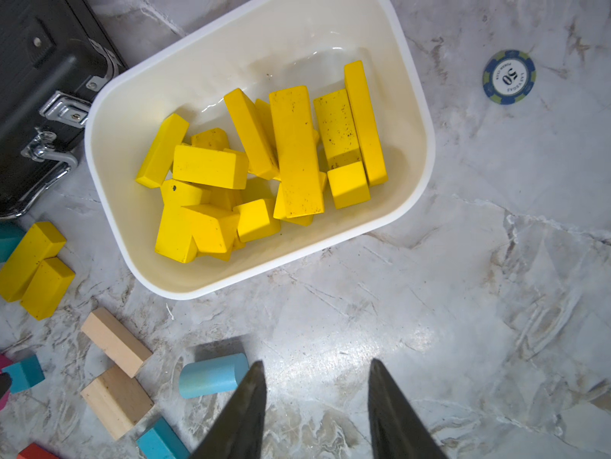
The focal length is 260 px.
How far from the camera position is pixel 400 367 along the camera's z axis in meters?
0.246

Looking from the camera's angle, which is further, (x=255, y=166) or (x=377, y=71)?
(x=377, y=71)

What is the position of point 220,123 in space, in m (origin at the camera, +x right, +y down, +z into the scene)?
(-0.080, -0.094, 0.248)

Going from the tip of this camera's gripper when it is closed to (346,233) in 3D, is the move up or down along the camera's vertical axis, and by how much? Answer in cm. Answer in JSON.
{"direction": "up", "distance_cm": 4.8}

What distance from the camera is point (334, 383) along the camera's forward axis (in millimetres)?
259

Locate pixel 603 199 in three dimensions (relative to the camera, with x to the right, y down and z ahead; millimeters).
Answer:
(252, -23, 204)

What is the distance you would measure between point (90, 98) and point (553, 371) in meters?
0.475

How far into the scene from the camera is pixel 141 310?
28.8cm

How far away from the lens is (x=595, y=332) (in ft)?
0.702

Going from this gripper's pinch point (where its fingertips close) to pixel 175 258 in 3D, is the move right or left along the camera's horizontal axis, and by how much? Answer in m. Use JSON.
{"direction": "left", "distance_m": 0.114}

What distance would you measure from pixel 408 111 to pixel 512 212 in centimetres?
13.1

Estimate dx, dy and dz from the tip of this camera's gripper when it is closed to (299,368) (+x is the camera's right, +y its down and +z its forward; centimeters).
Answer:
(-1.0, 8.2, 16.8)

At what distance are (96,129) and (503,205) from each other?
33.9 cm

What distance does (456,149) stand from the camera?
21.9cm

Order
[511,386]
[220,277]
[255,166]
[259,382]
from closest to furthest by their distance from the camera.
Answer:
1. [259,382]
2. [255,166]
3. [220,277]
4. [511,386]

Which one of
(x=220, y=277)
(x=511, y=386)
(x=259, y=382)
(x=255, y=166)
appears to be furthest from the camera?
(x=511, y=386)

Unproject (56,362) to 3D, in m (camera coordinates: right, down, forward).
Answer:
(-0.289, 0.144, 0.314)

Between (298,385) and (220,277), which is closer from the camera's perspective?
(220,277)

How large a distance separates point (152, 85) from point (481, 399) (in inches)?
15.11

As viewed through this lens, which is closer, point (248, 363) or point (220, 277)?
point (220, 277)

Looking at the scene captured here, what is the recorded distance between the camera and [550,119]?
205 millimetres

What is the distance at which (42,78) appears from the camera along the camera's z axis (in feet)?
0.692

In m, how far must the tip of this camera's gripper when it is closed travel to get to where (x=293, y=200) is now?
0.126

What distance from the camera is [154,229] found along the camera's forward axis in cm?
23.3

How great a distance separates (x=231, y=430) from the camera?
65mm

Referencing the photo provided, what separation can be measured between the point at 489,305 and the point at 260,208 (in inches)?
8.74

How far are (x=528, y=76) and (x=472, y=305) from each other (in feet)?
0.617
